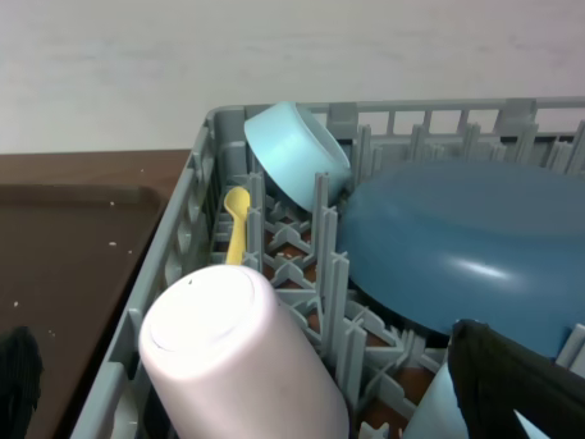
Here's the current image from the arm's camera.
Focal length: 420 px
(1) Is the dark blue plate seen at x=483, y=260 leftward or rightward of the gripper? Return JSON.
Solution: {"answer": "right"}
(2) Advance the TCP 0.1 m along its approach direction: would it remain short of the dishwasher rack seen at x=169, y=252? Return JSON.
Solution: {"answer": true}
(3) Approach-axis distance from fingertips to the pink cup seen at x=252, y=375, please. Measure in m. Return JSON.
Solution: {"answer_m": 0.035}
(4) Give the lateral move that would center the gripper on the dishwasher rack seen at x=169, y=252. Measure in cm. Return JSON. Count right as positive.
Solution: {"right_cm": -4.2}
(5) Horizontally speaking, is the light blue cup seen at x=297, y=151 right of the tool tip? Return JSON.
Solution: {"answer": true}
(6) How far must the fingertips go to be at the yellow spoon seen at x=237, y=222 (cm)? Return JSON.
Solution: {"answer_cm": 30.1}
